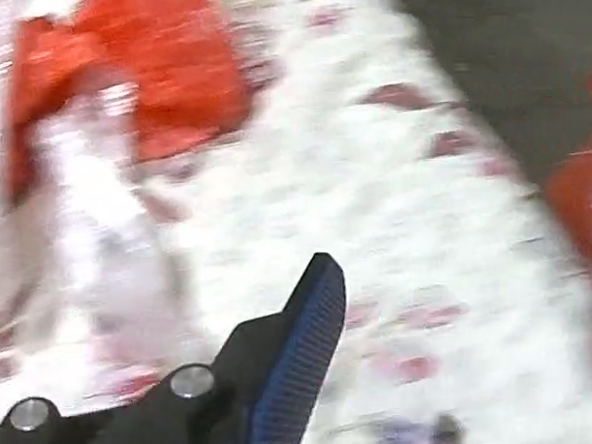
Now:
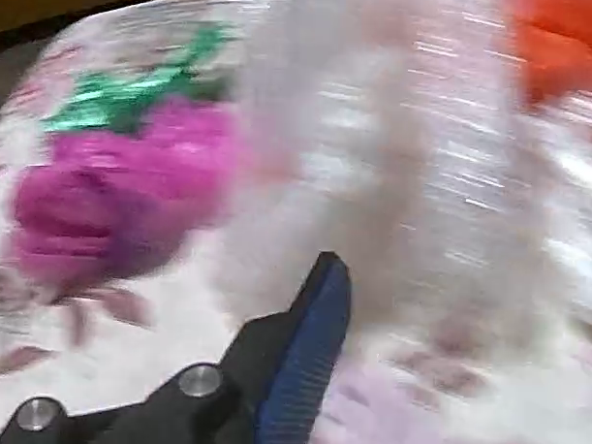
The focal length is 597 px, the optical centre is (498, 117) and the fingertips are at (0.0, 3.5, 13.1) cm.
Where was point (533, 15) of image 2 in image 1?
[75, 21]
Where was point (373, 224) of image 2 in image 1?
out of view
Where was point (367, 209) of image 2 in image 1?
out of view
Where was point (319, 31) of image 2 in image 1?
out of view
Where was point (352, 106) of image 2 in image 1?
out of view
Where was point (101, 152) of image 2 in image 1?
out of view
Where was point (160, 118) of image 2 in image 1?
out of view
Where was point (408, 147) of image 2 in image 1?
out of view
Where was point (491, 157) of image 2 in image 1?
out of view
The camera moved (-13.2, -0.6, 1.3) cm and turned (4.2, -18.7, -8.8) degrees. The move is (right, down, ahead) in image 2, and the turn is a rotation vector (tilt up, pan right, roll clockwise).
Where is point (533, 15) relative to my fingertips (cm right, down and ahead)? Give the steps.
In image 1: (75, 21)
Lens distortion: too large to triangulate
Estimated depth ≈ 29.6 cm
Right of the camera ≈ 1.8 cm
Down from the camera ≈ -5.2 cm
Offset = (right, down, depth) - fingertips = (1.8, -5.2, 29.6) - (0.0, 3.5, 13.1) = (1.8, -8.7, 16.5) cm
Between the fingers? no
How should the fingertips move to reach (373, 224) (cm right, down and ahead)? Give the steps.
In image 1: out of view, so can't triangulate
Estimated depth ≈ 19.0 cm
Right of the camera ≈ -4.1 cm
Down from the camera ≈ 3.5 cm
Offset = (right, down, depth) - fingertips = (-4.1, 3.5, 19.0) - (0.0, 3.5, 13.1) = (-4.1, 0.0, 5.9) cm
Between the fingers? no
